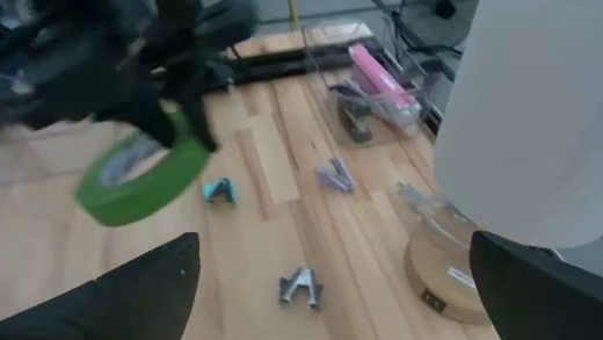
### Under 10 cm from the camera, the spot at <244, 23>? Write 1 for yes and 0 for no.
0

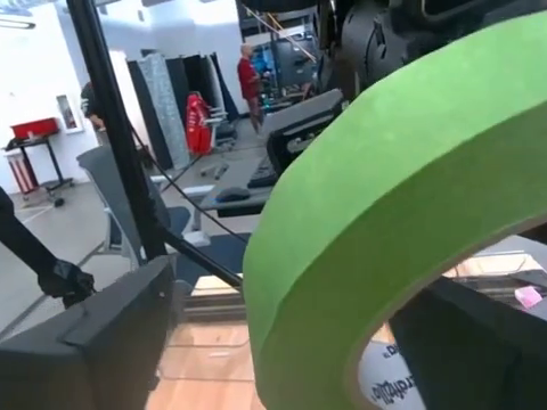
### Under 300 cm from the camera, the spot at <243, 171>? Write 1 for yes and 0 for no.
1

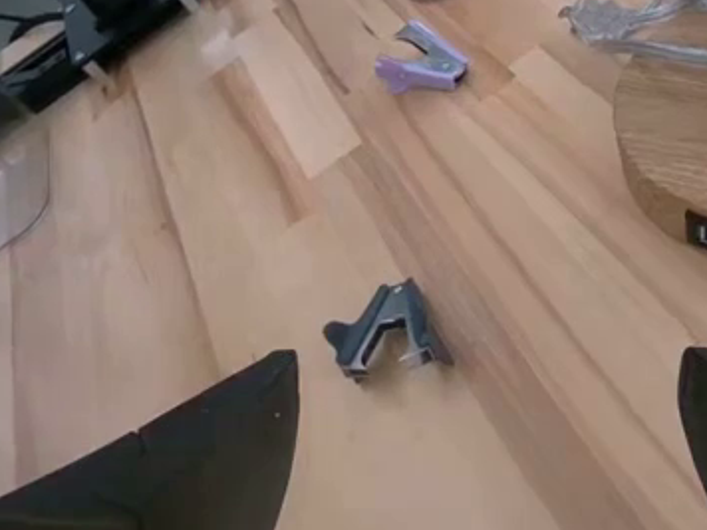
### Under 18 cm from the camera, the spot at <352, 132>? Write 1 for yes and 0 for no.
0

